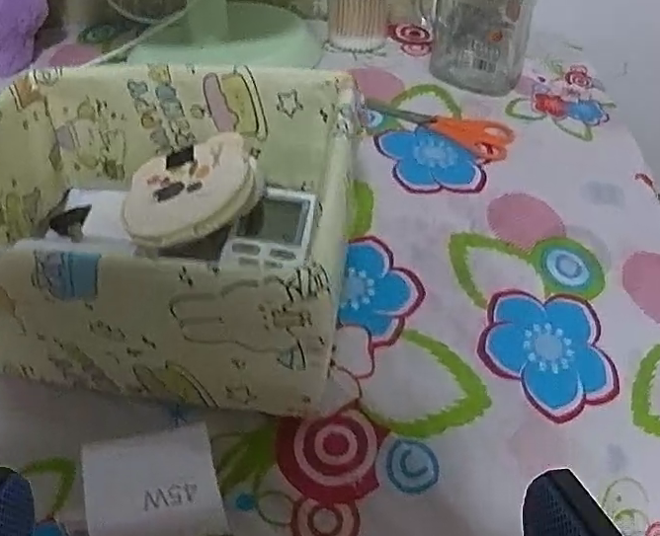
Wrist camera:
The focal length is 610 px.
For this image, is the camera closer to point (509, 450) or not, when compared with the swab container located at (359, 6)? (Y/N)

Y

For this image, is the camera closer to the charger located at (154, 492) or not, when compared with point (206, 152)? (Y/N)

Y

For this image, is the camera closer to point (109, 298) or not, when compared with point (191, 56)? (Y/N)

Y

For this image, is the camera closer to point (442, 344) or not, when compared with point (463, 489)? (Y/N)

N

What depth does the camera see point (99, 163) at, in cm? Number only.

35.3

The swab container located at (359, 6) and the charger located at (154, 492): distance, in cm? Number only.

43.5

